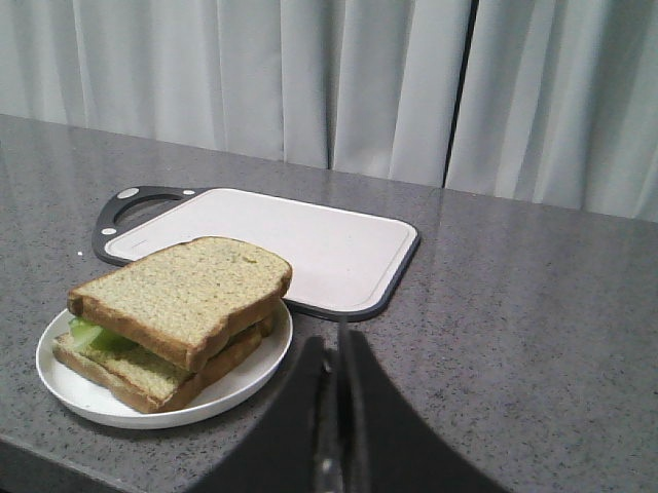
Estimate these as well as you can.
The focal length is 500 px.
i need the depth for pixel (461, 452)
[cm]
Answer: 32 cm.
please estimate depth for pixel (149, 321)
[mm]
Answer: 328 mm.
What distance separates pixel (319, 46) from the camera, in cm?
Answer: 79 cm.
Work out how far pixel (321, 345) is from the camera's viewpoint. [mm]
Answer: 109 mm.
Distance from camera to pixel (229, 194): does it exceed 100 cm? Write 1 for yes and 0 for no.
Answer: 0
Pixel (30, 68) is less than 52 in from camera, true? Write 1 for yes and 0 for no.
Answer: 1
